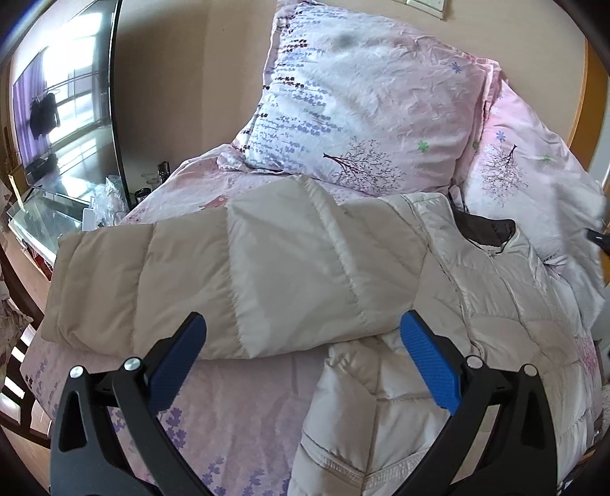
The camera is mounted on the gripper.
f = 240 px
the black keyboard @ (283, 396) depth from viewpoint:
no black keyboard in view
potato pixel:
not in the image
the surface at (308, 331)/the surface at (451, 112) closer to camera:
the surface at (308, 331)
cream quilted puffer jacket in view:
yes
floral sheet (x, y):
(236, 411)
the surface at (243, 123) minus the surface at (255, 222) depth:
11.5 inches
